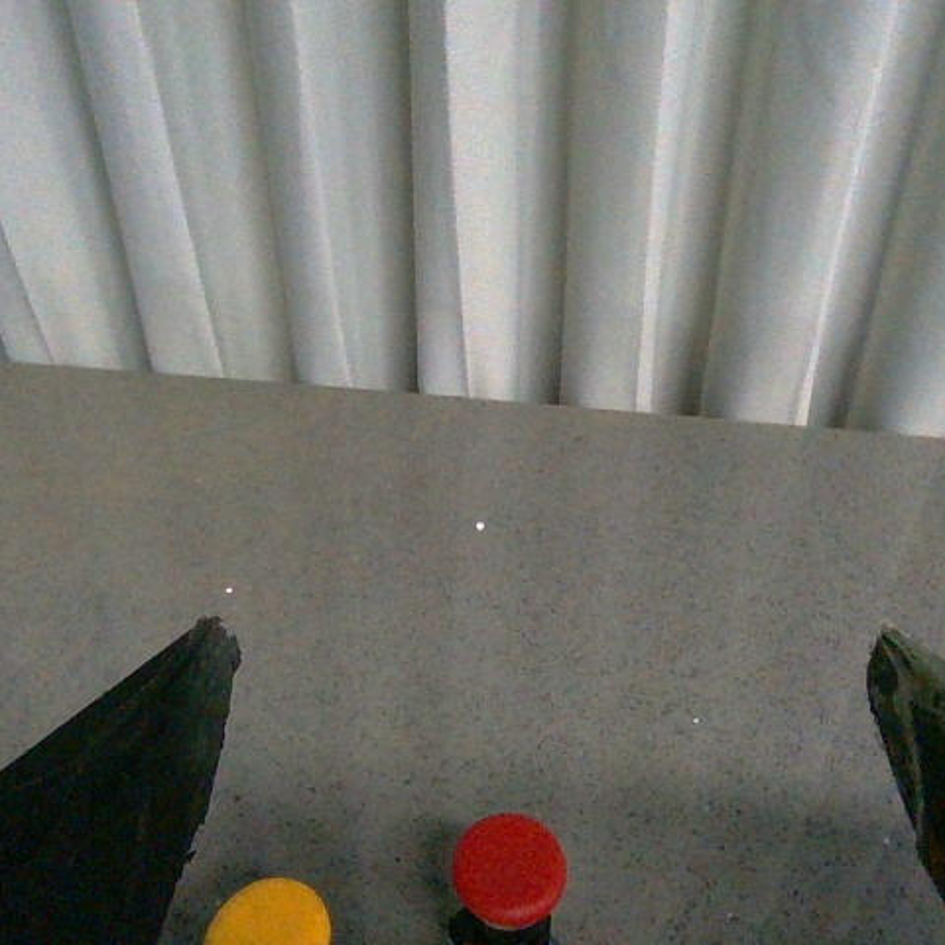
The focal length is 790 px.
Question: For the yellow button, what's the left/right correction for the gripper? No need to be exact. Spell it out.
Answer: Seven centimetres to the left

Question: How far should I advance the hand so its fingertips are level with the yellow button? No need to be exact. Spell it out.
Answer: Seven centimetres

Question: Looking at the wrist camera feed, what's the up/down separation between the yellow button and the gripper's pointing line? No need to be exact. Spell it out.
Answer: Seventeen centimetres down

